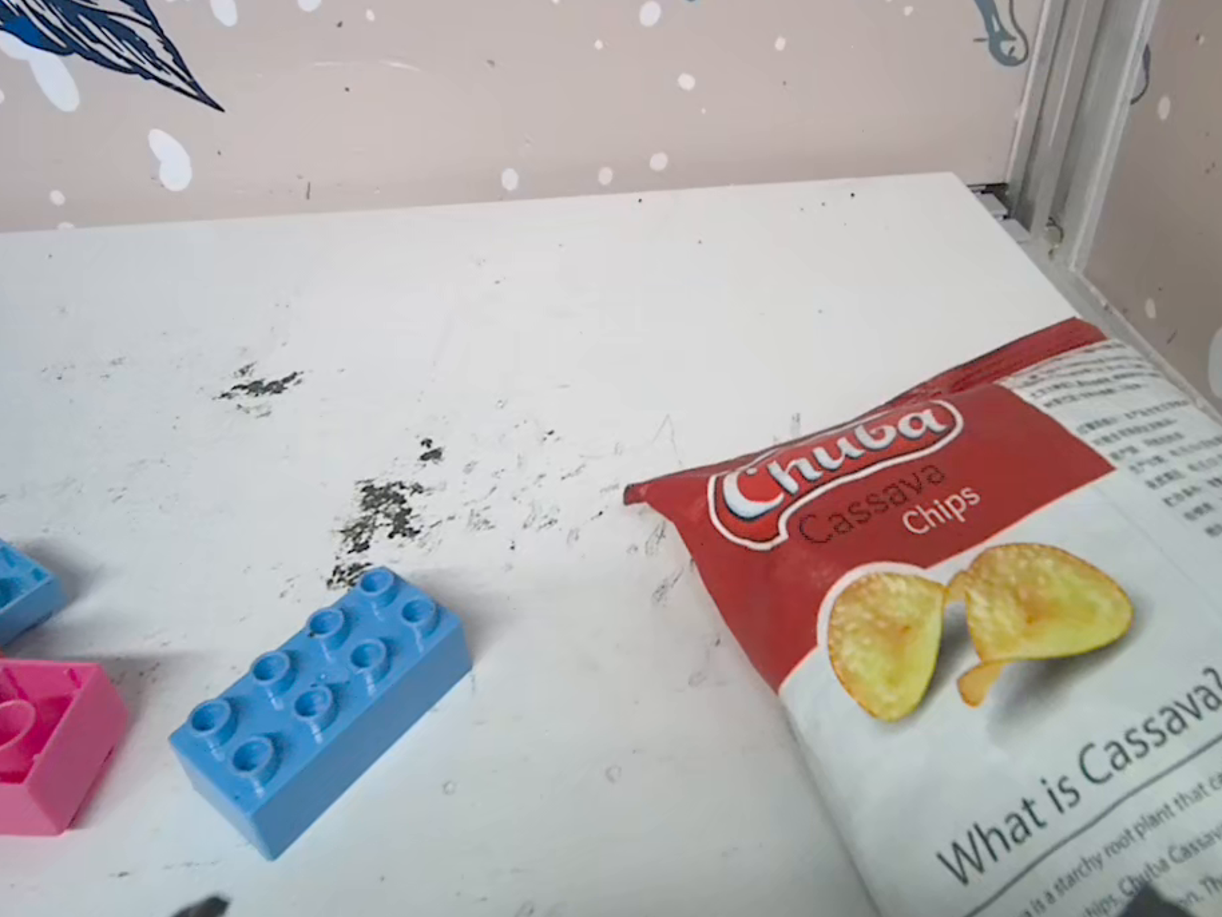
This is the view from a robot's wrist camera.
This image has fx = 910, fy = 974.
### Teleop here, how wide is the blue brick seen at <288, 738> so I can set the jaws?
0.035 metres or so.

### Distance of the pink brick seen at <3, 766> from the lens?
Looks like 0.205 metres.

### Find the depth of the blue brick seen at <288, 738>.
About 0.208 metres.

